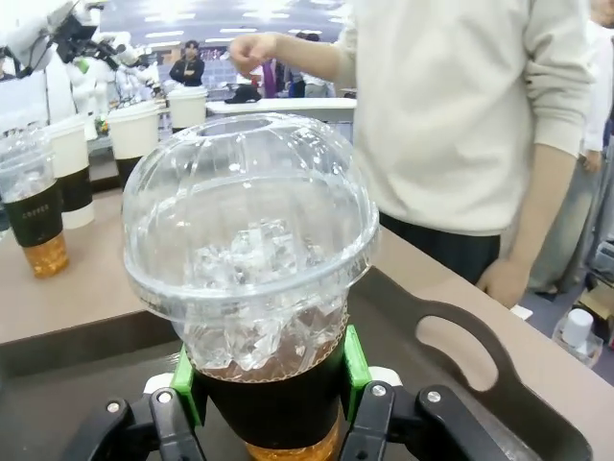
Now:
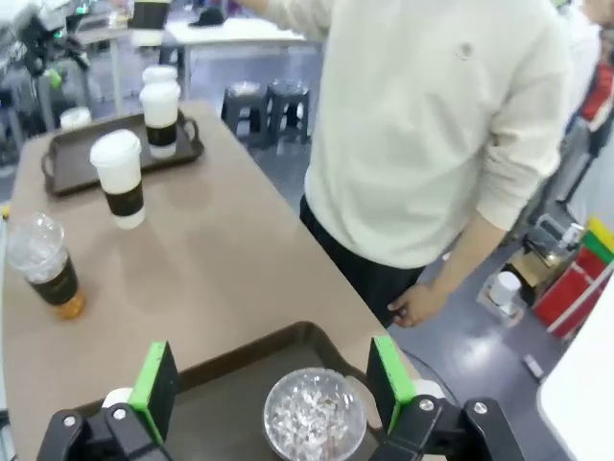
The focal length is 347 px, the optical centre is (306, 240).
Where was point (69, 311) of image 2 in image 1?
[45, 266]
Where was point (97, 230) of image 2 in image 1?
[106, 213]
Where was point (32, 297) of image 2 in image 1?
[16, 262]
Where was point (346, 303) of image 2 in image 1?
[407, 259]
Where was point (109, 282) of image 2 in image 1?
[104, 248]
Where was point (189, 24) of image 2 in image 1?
[226, 101]
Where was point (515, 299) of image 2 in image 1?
[590, 337]
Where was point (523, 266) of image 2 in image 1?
[592, 300]
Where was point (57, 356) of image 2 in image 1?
[16, 310]
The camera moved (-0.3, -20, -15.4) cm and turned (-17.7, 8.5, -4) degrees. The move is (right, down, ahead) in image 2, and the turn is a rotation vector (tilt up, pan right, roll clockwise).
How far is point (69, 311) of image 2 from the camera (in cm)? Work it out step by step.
In image 1: (45, 266)
Lens distortion: too large to triangulate
Estimated depth ≈ 43.3 cm
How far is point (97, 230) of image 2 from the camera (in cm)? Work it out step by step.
In image 1: (106, 213)
Lens distortion: too large to triangulate
Estimated depth ≈ 57.9 cm
